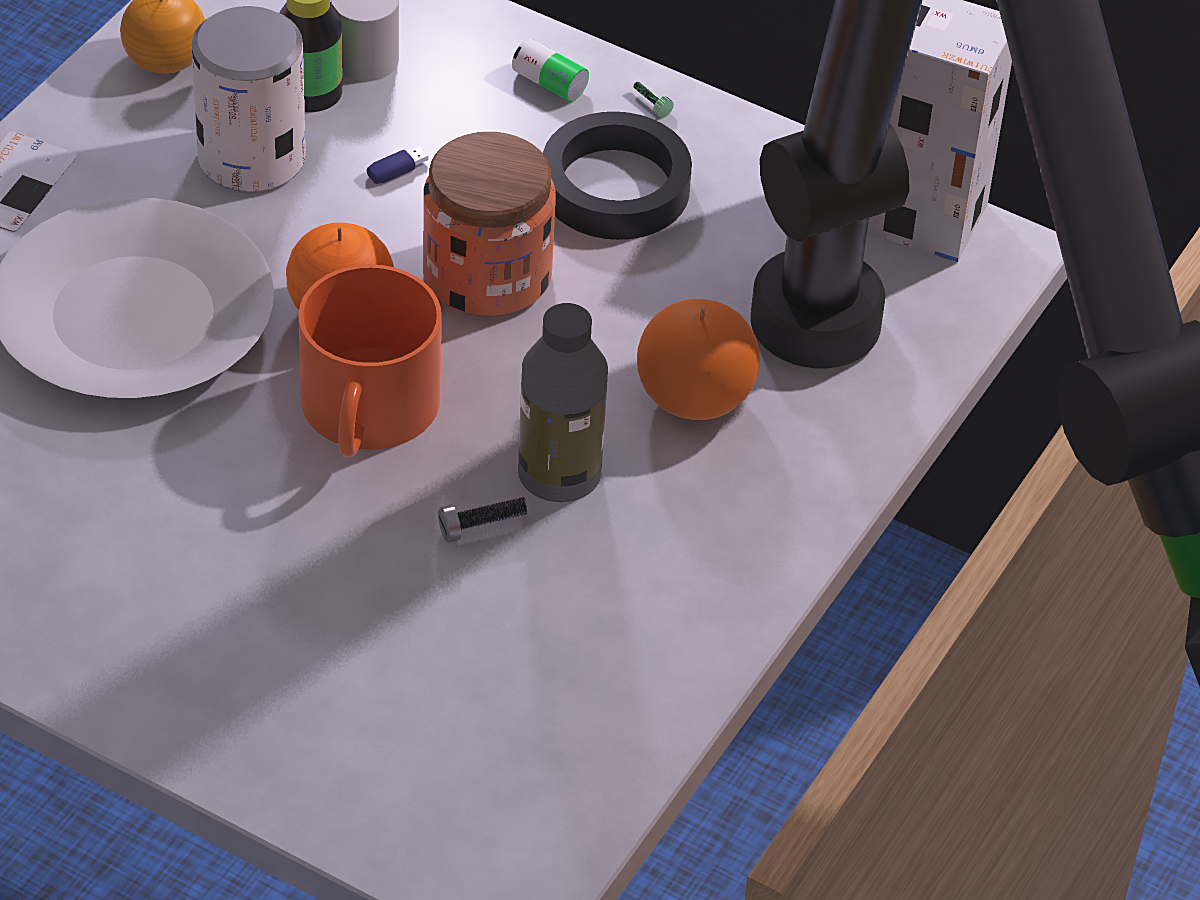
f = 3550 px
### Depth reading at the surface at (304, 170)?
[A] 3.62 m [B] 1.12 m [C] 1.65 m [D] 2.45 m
[D]

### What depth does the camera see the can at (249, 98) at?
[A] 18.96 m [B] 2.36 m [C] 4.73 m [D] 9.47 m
[B]

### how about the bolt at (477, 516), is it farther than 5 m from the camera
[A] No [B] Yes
[A]

